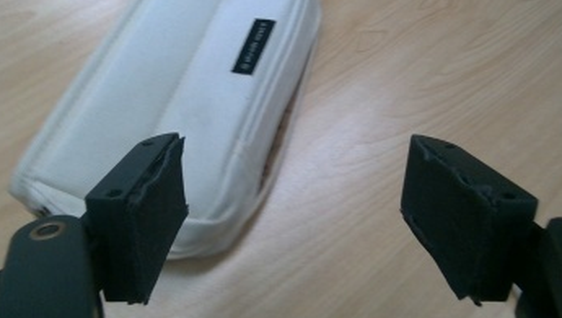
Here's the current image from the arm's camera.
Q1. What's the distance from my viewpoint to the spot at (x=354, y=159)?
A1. 0.215 m

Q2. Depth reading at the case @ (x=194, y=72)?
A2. 0.184 m

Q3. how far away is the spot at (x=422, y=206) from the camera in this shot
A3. 0.096 m

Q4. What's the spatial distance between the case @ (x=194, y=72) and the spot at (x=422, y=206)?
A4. 0.134 m

